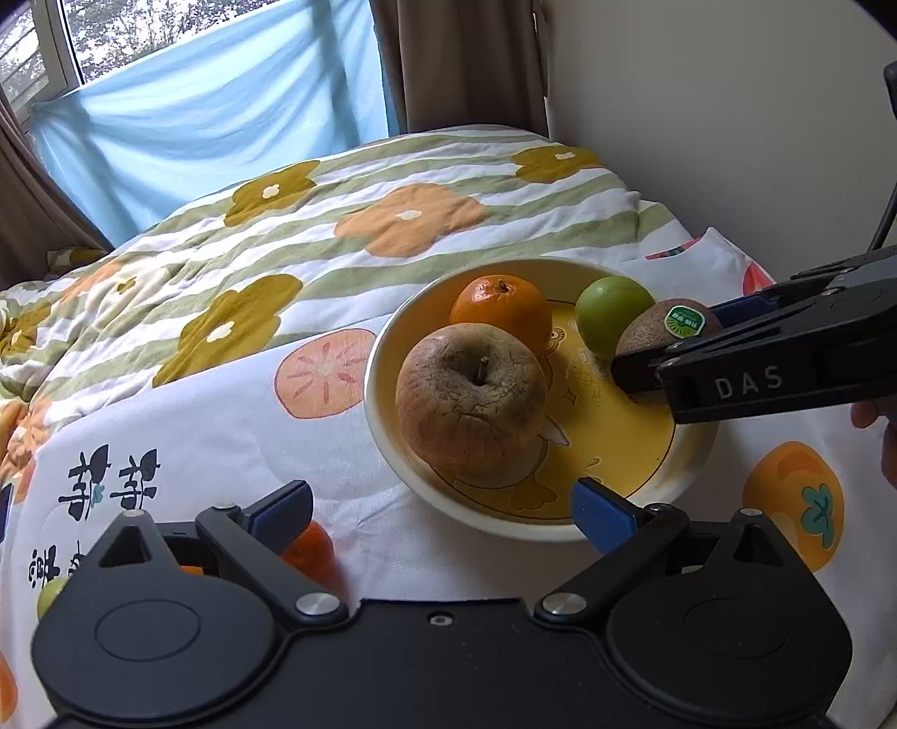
Determine the physical width of the apple located at (471, 391). I need it in mm.
Answer: 67
Not the pixel distance, the real one: how far is the green fruit located at (611, 302) from the round orange located at (512, 304), in mm?
Answer: 58
